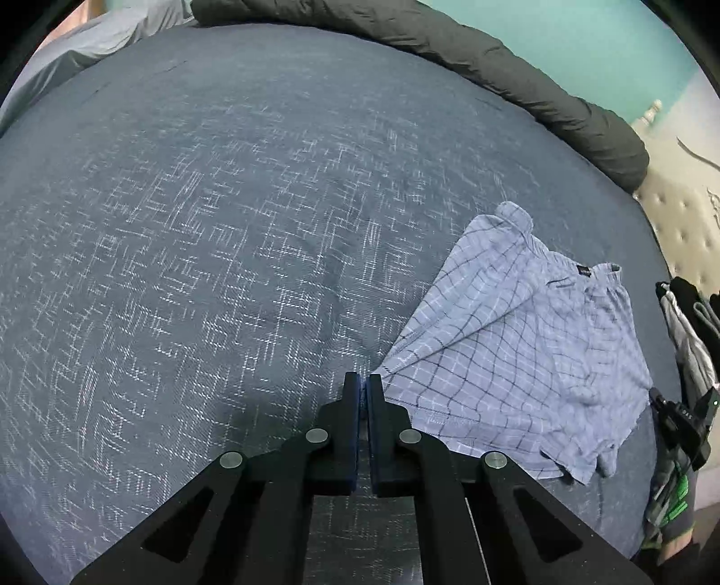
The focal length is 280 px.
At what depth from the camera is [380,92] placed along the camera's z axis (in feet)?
0.923

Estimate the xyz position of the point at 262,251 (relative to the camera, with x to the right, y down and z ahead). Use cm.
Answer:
(-5.3, -3.1, 14.3)

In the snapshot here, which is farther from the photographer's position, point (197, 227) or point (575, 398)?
point (575, 398)

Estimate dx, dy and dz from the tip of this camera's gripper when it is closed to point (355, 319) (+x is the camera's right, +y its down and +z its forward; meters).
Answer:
(-0.002, -0.029, 0.014)

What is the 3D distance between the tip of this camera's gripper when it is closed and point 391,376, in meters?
0.016

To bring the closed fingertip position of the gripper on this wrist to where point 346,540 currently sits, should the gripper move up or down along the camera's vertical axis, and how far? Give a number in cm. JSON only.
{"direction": "down", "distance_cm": 7.3}

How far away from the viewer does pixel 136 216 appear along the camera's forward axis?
123 mm

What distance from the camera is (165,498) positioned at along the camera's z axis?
0.260 feet

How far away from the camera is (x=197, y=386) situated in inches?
4.18

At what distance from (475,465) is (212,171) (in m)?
0.211

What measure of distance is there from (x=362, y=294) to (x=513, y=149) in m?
0.397

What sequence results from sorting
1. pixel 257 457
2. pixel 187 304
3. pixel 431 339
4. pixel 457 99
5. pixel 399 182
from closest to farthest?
pixel 257 457 → pixel 187 304 → pixel 431 339 → pixel 399 182 → pixel 457 99

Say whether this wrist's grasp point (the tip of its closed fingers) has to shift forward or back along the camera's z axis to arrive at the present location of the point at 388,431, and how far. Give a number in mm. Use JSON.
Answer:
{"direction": "back", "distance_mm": 49}

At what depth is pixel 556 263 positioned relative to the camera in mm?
221

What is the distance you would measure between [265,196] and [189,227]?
0.051 meters

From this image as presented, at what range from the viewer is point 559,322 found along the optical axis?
19.0 cm

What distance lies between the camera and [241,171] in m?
0.161

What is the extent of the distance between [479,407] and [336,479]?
107 millimetres

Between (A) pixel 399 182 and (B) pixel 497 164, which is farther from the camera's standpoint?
(B) pixel 497 164

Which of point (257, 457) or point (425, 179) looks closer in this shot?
point (257, 457)

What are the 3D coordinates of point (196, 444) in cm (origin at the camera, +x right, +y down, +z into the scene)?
(-7.1, 5.9, 9.6)

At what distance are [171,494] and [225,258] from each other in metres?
0.122

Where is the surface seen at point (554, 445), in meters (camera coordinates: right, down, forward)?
(0.134, 0.094, 0.140)

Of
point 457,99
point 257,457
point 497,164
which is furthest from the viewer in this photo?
point 457,99

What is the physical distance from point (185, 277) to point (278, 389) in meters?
0.074

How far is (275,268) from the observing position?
14.1cm

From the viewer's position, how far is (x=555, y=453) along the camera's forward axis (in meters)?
0.137
